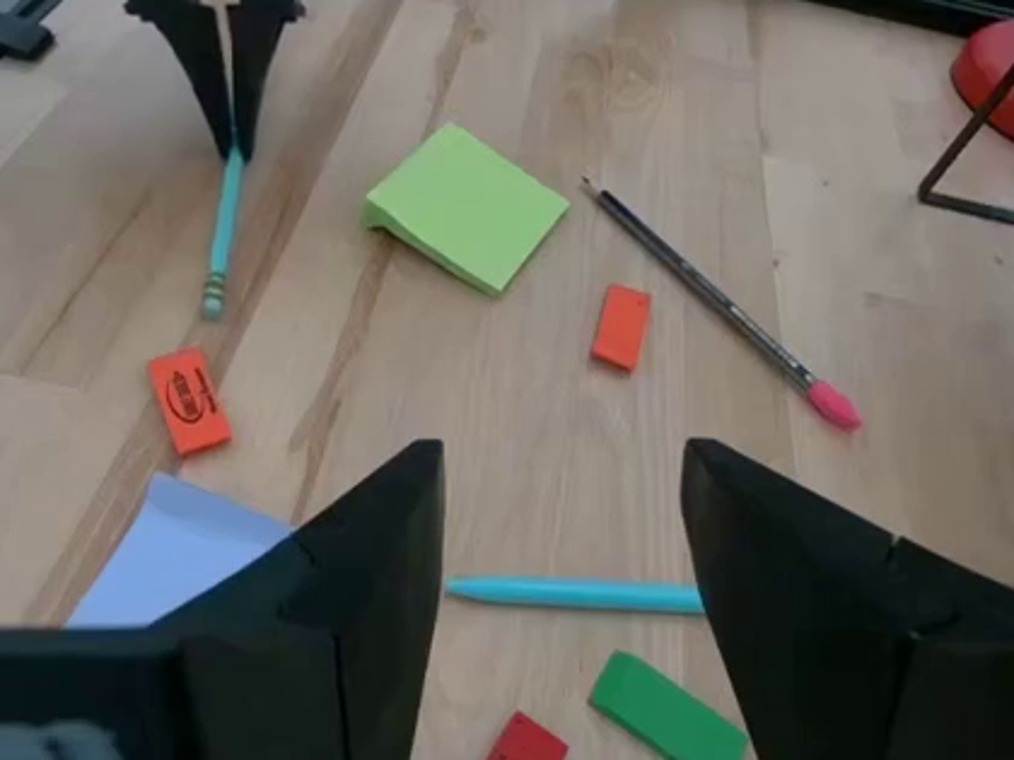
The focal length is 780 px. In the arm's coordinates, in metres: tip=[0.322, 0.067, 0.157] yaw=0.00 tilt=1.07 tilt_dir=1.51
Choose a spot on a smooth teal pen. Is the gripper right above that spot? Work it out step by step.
Smooth teal pen: at (517, 592)
Where the gripper would land: (448, 752)
Error right in the image ≈ 0.021 m
Error up in the image ≈ 0.049 m
Image right, in the arm's axes = (cos(yaw), sin(yaw)) = (cos(0.00), sin(0.00)) = (1.000, 0.000)
Image up, in the arm's axes = (-sin(yaw), cos(yaw)) = (0.000, 1.000)
Move = error right · image right + error up · image up = 0.021 · (1.000, 0.000) + 0.049 · (0.000, 1.000) = (0.021, 0.049) m
Goal = tip + move = (0.322, 0.067) + (0.021, 0.049) = (0.343, 0.116) m
Distance to move = √(0.021² + 0.049²) = 0.053 m
Lined up (within 0.02 m)? 0.053 ≥ 0.02, so no
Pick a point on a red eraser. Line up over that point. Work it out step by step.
Red eraser: at (624, 310)
Where the gripper would land: (448, 752)
Error right in the image ≈ 0.072 m
Error up in the image ≈ 0.183 m
Image right, in the arm's axes = (cos(yaw), sin(yaw)) = (cos(0.00), sin(0.00)) = (1.000, 0.000)
Image up, in the arm's axes = (-sin(yaw), cos(yaw)) = (0.000, 1.000)
Move = error right · image right + error up · image up = 0.072 · (1.000, 0.000) + 0.183 · (0.000, 1.000) = (0.072, 0.183) m
Goal = tip + move = (0.322, 0.067) + (0.072, 0.183) = (0.394, 0.250) m
Distance to move = √(0.072² + 0.183²) = 0.197 m
Lined up before the move (within 0.02 m)? 0.197 ≥ 0.02, so no
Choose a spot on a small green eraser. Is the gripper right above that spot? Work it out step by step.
Small green eraser: at (636, 693)
Where the gripper would land: (448, 752)
Error right in the image ≈ 0.060 m
Error up in the image ≈ 0.019 m
Image right, in the arm's axes = (cos(yaw), sin(yaw)) = (cos(0.00), sin(0.00)) = (1.000, 0.000)
Image up, in the arm's axes = (-sin(yaw), cos(yaw)) = (0.000, 1.000)
Move = error right · image right + error up · image up = 0.060 · (1.000, 0.000) + 0.019 · (0.000, 1.000) = (0.060, 0.019) m
Goal = tip + move = (0.322, 0.067) + (0.060, 0.019) = (0.382, 0.086) m
Distance to move = √(0.060² + 0.019²) = 0.063 m
Lined up (within 0.02 m)? 0.063 ≥ 0.02, so no
